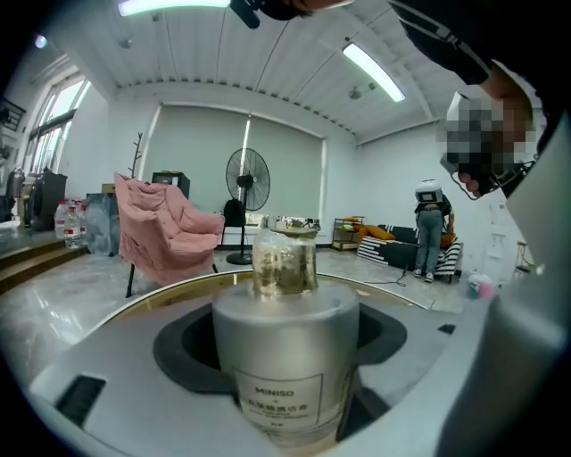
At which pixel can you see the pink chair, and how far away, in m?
(165, 236), 0.52 meters
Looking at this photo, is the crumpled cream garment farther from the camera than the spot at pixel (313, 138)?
This image doesn't seem to have a crumpled cream garment in it.
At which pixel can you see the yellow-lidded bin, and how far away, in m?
This image doesn't seem to have a yellow-lidded bin in it.
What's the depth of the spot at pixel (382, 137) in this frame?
About 2.53 meters from the camera.
